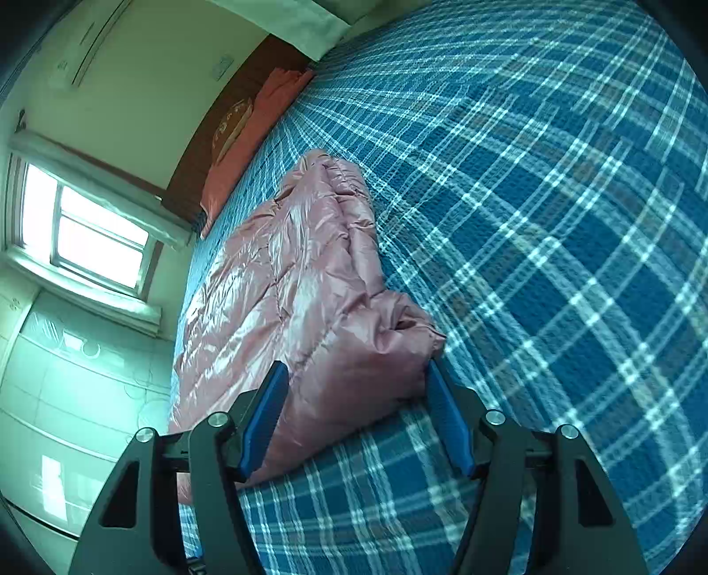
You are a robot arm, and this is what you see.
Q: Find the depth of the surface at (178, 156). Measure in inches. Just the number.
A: 52.2
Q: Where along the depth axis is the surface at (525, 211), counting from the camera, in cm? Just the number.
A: 10.6
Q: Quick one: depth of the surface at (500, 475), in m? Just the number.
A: 0.049
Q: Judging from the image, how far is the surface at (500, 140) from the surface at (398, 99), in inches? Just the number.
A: 6.6
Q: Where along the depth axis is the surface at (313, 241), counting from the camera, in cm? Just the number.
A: 16.5
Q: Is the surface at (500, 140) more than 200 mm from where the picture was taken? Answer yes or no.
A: No
